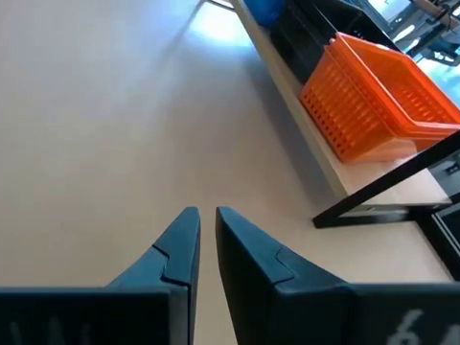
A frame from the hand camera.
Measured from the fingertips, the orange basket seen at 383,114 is 21.5 cm away.
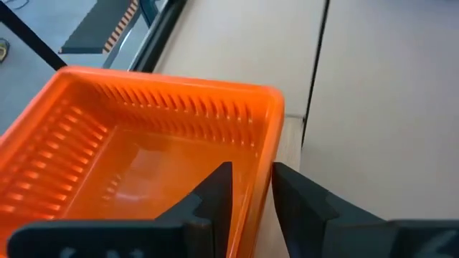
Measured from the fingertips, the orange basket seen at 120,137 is 13.3 cm away.
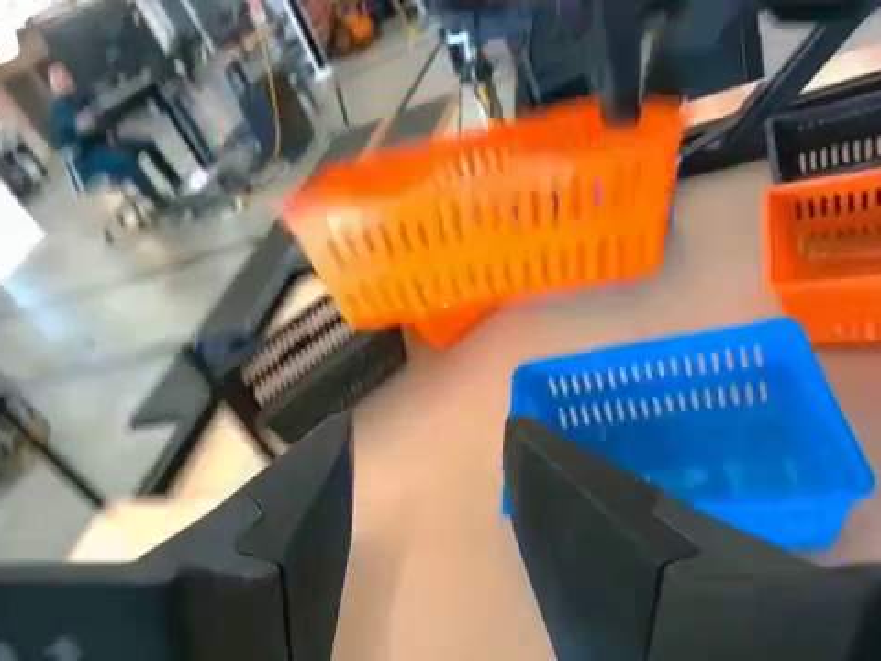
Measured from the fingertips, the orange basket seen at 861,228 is 42.8 cm away.
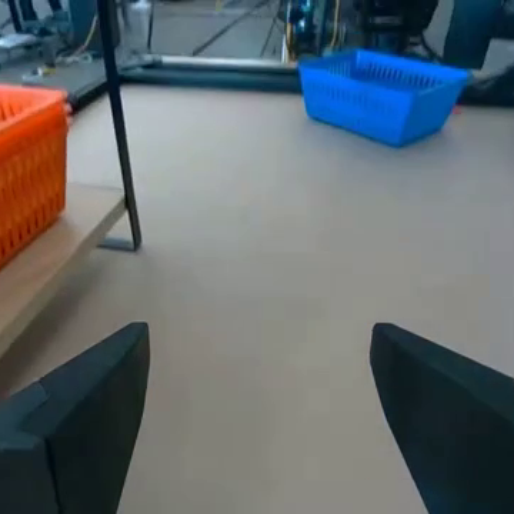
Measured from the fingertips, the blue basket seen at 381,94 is 42.6 cm away.
